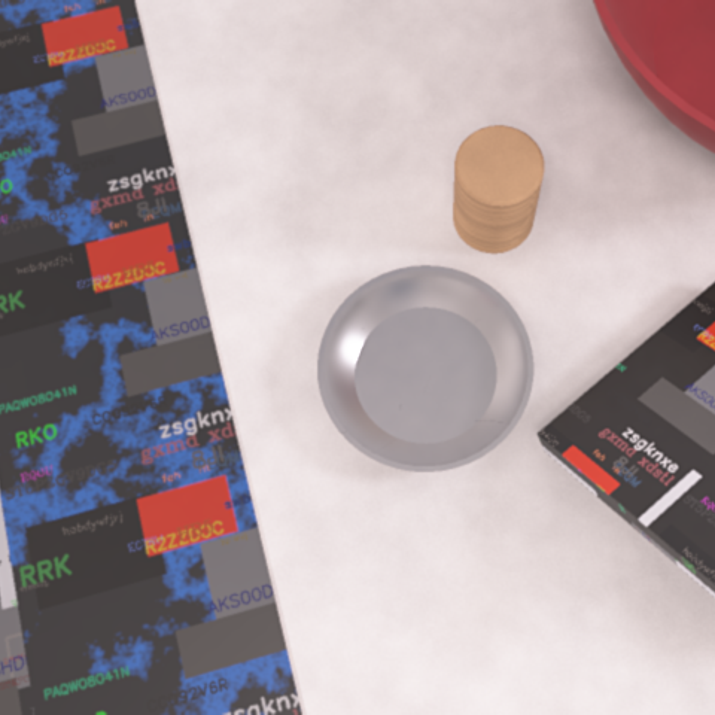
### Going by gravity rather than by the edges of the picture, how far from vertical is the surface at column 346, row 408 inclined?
~48 deg

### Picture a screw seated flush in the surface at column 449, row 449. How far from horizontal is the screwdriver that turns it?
~51 deg

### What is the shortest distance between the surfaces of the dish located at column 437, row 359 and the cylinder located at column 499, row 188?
~2 centimetres

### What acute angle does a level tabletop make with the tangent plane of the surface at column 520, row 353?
~48 deg

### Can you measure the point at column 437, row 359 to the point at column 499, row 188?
~9 centimetres

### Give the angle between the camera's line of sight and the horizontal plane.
~72 deg

